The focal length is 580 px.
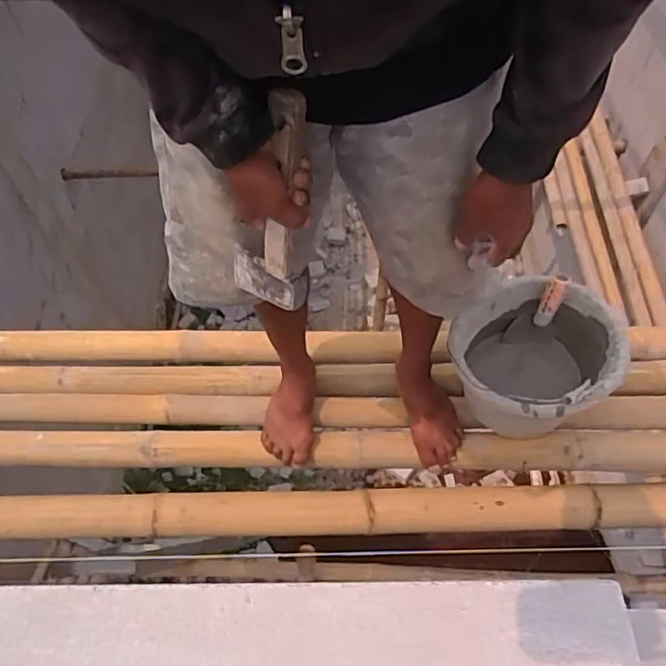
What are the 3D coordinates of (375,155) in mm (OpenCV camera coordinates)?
(44, -186, 610)

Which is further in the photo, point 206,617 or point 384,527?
point 384,527

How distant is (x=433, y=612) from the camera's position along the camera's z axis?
42.8 cm

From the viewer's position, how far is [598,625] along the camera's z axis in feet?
1.374

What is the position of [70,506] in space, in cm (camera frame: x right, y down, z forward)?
(-50.0, 33.1, 107.8)

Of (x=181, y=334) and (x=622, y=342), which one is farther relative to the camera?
(x=181, y=334)

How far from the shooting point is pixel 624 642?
0.413 m

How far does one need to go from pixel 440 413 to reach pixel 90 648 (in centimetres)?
75.9

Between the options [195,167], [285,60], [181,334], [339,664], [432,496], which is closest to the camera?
[285,60]

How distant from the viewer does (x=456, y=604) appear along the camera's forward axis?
1.406 feet

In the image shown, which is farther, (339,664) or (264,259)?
(264,259)

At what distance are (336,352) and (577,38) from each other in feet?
2.544

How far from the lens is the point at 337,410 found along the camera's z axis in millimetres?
1096

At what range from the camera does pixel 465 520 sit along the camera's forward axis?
1.113 m

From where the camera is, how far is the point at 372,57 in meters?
0.325

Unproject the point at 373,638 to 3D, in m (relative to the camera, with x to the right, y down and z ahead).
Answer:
(0.030, 0.224, 0.419)

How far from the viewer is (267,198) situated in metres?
0.585

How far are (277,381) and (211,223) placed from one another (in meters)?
0.497

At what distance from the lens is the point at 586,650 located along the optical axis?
16.18 inches

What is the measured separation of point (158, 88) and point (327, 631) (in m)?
0.447

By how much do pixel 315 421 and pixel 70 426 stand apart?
47.5 centimetres

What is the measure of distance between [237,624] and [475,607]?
17.7cm

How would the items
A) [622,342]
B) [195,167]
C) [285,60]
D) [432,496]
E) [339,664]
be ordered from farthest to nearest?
[432,496] > [622,342] > [195,167] > [339,664] > [285,60]
